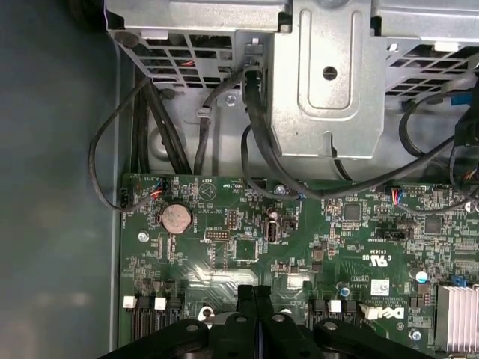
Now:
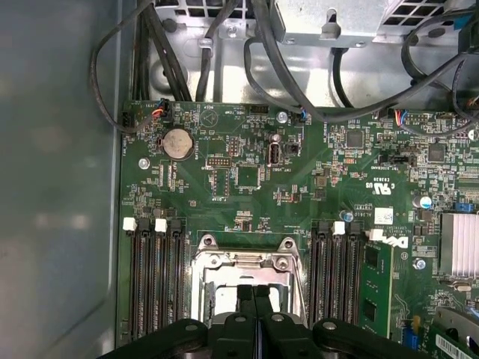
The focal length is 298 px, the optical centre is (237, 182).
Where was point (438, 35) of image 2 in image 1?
[436, 103]
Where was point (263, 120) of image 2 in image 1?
[260, 194]
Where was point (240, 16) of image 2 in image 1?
[238, 88]
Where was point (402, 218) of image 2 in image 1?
[398, 289]
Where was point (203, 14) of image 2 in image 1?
[201, 86]
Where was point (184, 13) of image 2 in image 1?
[182, 85]
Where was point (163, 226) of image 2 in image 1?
[162, 303]
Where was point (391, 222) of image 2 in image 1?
[387, 293]
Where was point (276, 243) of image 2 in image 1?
hidden
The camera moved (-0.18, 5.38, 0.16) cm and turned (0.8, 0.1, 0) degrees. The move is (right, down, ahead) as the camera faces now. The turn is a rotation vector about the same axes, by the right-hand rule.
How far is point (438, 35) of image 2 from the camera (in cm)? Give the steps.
Match in image 1: (436, 103)
Lens distortion: small
Corrected for the turn = (436, 103) rotated by (-0.8, -0.1, 0) degrees = (435, 108)
Shift in y = 108 - 35 = 73 px
Pixels from centre = 108 - 182 = -74 px
Depth = (focal length * move down - pixels from centre * move ahead) / shift = (298 * 5.38 - (-74) * 0.16) / 73 = (1603.24 - (-11.84)) / 73 = 1615.08 / 73 = 22.1 cm
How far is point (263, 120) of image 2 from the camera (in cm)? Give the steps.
Match in image 1: (260, 194)
Lens distortion: small
Corrected for the turn = (260, 194) rotated by (-0.8, -0.1, 0) degrees = (259, 198)
Shift in y = 198 - 120 = 78 px
Pixels from centre = 198 - 182 = 16 px
Depth = (focal length * move down - pixels from centre * move ahead) / shift = (298 * 5.38 - 16 * 0.16) / 78 = (1603.24 - 2.56) / 78 = 1600.68 / 78 = 20.5 cm
